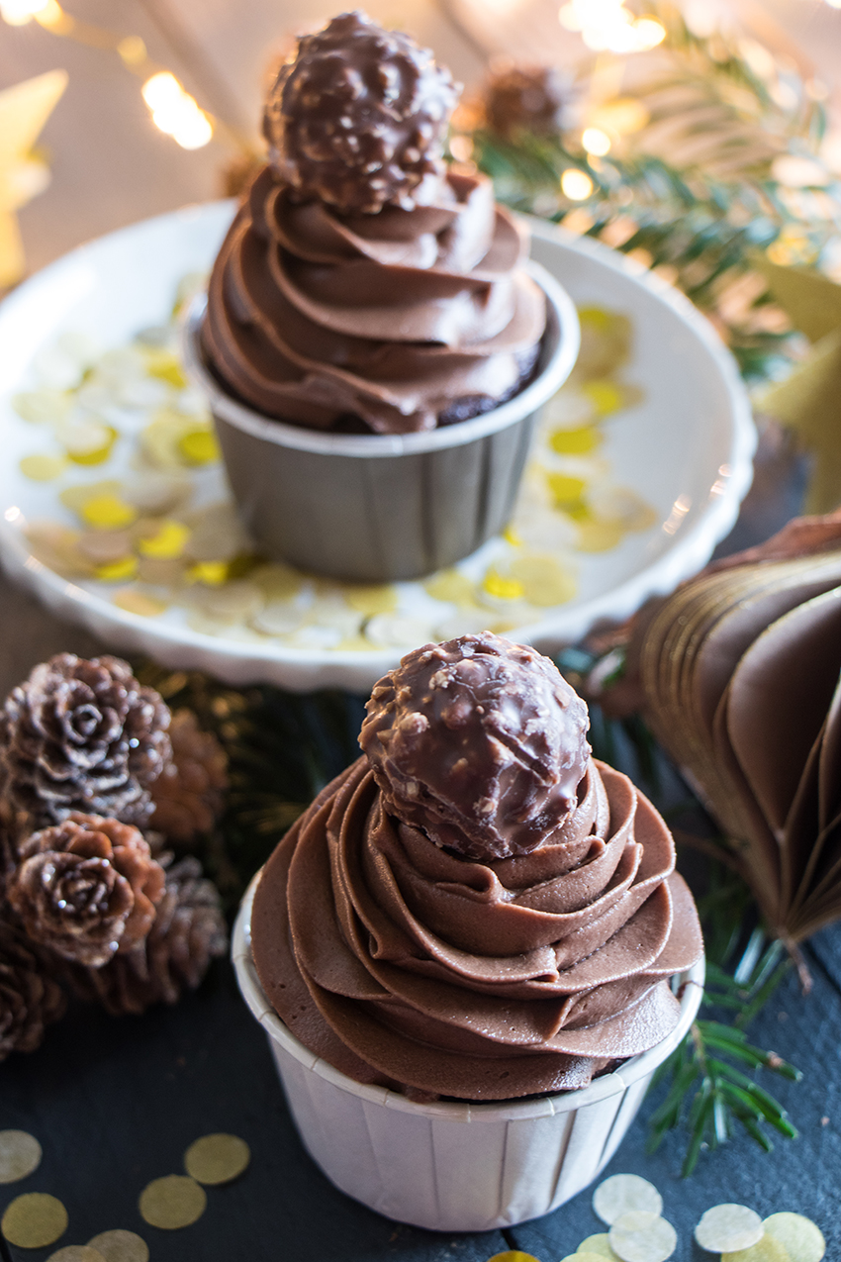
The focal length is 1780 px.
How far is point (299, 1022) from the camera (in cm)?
24.5
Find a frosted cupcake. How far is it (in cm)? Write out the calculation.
Pixel: (477, 930)
Edges: (462, 637), (497, 1223)
Span in pixels = √((497 - 462)² + (1223 - 637)²) = 587 px
Actual span ≈ 7.9 cm
Distance = focal length · actual span / span in pixels = 1780 · 7.9 / 587 = 24.0 cm
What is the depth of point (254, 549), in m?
0.355
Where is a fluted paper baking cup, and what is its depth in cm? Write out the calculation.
Pixel: (451, 1134)
Edges: (289, 1105), (618, 1146)
Span in pixels = √((618 - 289)² + (1146 - 1105)²) = 332 px
Actual span ≈ 4.7 cm
Distance = focal length · actual span / span in pixels = 1780 · 4.7 / 332 = 25.2 cm
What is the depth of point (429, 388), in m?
0.313
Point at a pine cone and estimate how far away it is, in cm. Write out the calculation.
Pixel: (164, 948)
Edges: (107, 1010), (216, 889)
Span in pixels = √((216 - 107)² + (1010 - 889)²) = 163 px
Actual span ≈ 2.6 cm
Distance = focal length · actual span / span in pixels = 1780 · 2.6 / 163 = 28.4 cm
